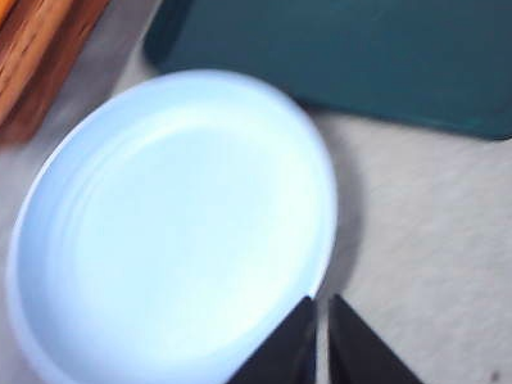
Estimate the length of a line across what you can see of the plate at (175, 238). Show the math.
Real size ≈ 19.8 cm
Edge pixels: (32, 366), (301, 112)
Size in the image = √((301 - 32)² + (366 - 112)²) = 370 px
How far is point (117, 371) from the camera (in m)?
0.31
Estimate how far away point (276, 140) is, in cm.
35.8
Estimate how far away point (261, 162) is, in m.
0.35
